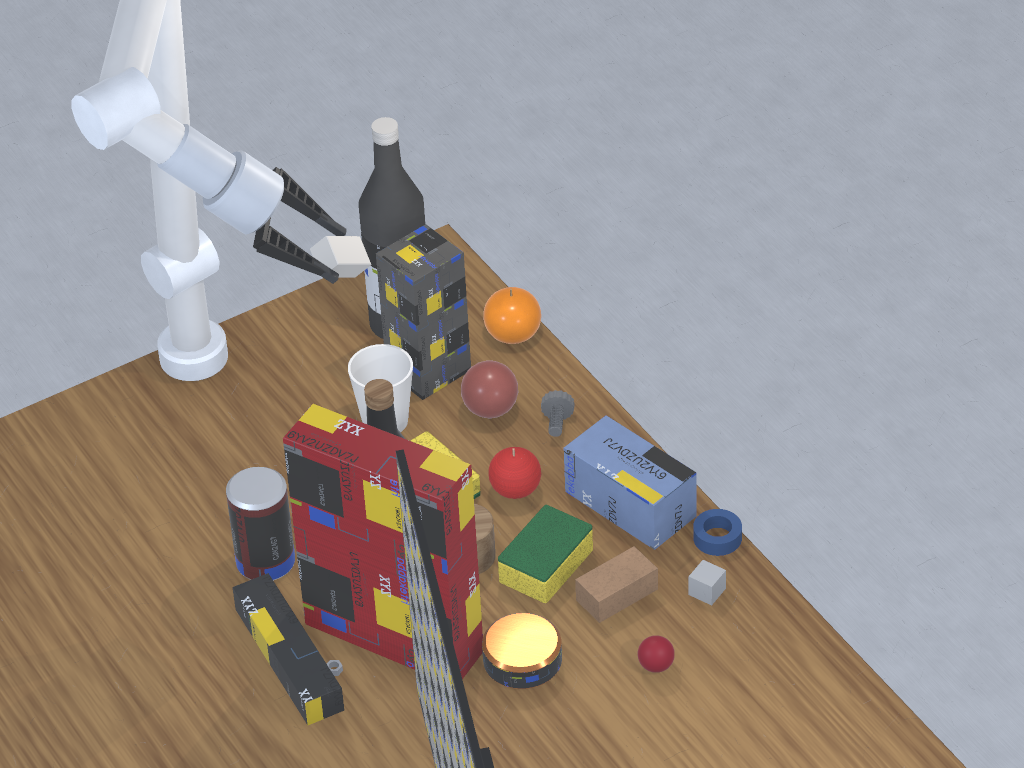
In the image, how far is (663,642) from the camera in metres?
3.51

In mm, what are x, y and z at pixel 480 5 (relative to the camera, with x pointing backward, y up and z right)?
(-5769, 664, -55)

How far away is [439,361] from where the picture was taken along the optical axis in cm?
382.6

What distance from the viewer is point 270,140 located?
552.1 centimetres

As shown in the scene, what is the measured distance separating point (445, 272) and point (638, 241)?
1.58 metres

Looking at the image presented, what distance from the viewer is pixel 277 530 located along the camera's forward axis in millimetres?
3593

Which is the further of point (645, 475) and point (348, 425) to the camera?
point (645, 475)

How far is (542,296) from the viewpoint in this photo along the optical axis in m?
5.21

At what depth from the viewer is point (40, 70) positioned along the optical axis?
5.68 metres

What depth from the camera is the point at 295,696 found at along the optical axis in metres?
3.49

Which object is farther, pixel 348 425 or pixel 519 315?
pixel 519 315

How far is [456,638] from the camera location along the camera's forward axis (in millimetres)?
3476

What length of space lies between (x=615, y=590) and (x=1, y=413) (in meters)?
1.76

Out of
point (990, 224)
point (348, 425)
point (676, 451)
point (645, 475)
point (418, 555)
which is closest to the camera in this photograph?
point (418, 555)

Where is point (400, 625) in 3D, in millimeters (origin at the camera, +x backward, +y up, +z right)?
(-3502, -257, -119)

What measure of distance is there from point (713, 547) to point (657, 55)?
7.030ft

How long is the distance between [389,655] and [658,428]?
149.9 centimetres
